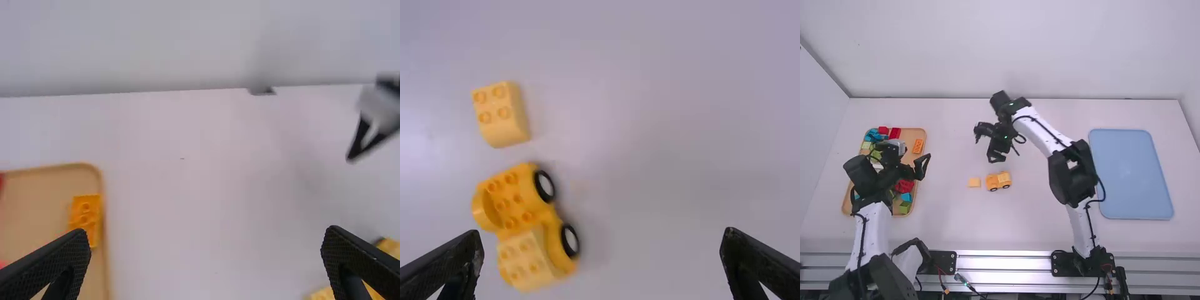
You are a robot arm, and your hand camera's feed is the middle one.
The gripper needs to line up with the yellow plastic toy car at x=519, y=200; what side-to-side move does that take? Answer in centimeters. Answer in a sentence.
Measured left/right from the fingertips, the yellow plastic toy car at x=519, y=200 sits 6.3 cm to the left.
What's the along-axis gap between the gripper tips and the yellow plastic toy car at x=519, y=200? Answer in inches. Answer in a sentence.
The forward distance from the fingertips along the tool axis to the yellow plastic toy car at x=519, y=200 is 3.3 in.
